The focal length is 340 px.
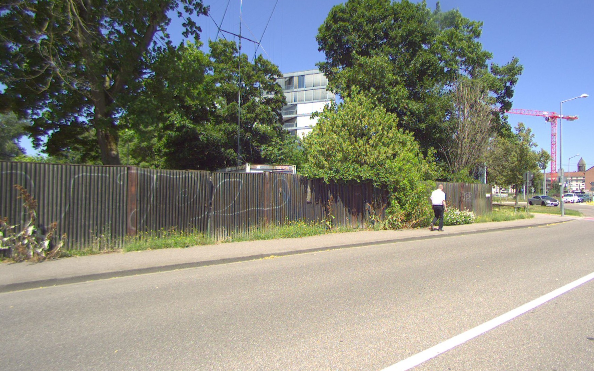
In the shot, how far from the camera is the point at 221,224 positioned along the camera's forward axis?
10.2 m

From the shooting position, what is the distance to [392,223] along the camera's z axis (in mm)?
13898

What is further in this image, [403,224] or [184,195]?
[403,224]

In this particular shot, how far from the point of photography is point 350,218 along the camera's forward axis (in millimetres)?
13346

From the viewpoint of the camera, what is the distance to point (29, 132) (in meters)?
16.6

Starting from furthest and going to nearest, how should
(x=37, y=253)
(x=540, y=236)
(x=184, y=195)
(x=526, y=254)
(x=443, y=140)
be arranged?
1. (x=443, y=140)
2. (x=540, y=236)
3. (x=184, y=195)
4. (x=526, y=254)
5. (x=37, y=253)

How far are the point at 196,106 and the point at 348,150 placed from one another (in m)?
15.6

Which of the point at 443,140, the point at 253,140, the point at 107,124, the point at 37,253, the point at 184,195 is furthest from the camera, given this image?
the point at 253,140

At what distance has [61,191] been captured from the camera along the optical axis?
804cm

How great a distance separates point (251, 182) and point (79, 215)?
4608mm

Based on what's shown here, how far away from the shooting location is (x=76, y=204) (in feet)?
26.9

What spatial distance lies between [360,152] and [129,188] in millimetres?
10444

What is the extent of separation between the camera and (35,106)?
47.1 feet

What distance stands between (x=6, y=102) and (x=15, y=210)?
9.26 metres

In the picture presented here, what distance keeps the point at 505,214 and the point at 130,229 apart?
62.9 feet

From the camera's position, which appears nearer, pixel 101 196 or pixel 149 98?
pixel 101 196

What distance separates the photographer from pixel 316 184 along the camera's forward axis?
1232 centimetres

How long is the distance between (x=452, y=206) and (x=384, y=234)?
23.4 feet

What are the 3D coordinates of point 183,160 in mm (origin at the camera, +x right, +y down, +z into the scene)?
(-9648, -2019, 29056)

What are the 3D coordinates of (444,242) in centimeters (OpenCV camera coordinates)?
(445, 167, 1002)

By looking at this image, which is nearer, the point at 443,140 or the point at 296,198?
the point at 296,198

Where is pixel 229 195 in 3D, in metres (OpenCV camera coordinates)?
(-2.05, 0.28, 10.40)

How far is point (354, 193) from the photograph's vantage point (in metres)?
13.6
